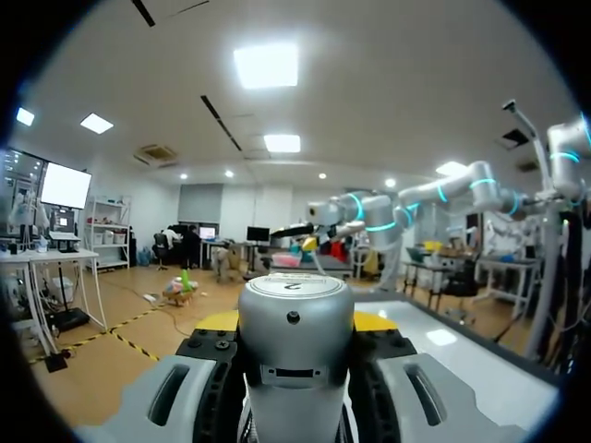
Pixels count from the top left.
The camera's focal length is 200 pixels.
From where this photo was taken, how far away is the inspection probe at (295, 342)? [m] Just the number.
0.07
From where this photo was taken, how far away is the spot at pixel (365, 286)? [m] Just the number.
3.70
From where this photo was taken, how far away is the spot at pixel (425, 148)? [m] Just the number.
2.75
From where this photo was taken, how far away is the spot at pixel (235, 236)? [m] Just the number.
4.91
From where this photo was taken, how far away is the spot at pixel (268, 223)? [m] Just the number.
5.01
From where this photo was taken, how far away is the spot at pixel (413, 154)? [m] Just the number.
3.09
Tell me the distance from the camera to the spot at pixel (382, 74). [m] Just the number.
1.43
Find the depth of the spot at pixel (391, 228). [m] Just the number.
0.58
